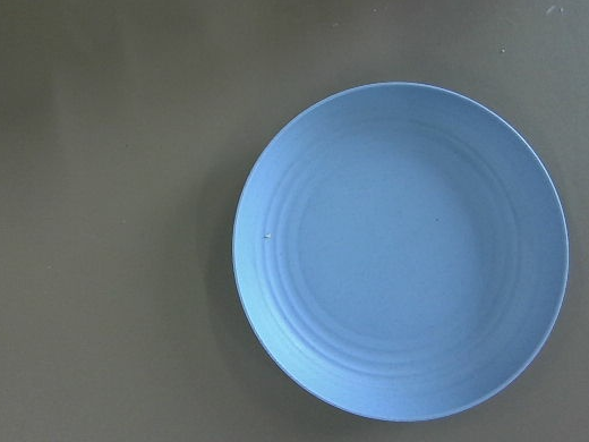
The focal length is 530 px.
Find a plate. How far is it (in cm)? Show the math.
Position in the image: (401, 243)
Edge pixels: (400, 83), (400, 419)
Span in the image = 419 − 83 = 336 px
Actual span ≈ 22.7 cm
Depth = focal length × actual span ÷ span in the image = 530 × 22.7 ÷ 336 = 35.8 cm
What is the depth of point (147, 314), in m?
0.38
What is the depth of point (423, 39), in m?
0.40
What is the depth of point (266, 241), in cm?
37.4
